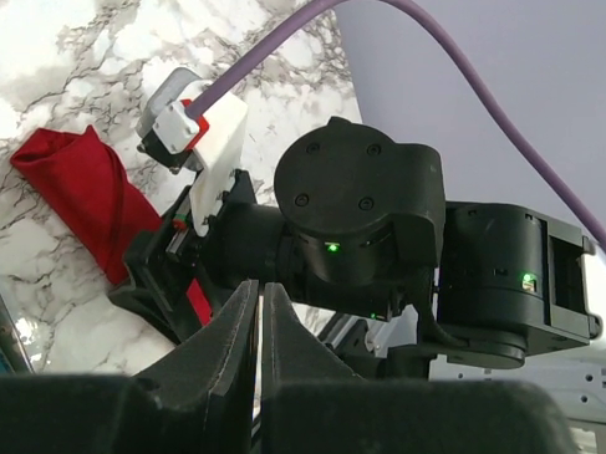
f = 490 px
i need the depth for the napkin at (86, 193)
A: 19.3 cm
B: 11.9 cm
C: 31.4 cm
C: 31.4 cm
Between the point at (232, 212) and the point at (303, 41), how far is it?
A: 41.4 cm
B: 26.8 cm
C: 17.4 cm
D: 63.9 cm
A: 41.4 cm
Guess how far the point at (303, 41) is from the lens.
A: 119.8 cm
B: 63.5 cm
B: 63.5 cm
what depth is the point at (113, 40) at
A: 14.9 cm
B: 23.8 cm
C: 38.0 cm
D: 9.4 cm
C: 38.0 cm
Give me the range from the camera to the point at (202, 355).
A: 4.0 cm
B: 8.7 cm
B: 8.7 cm
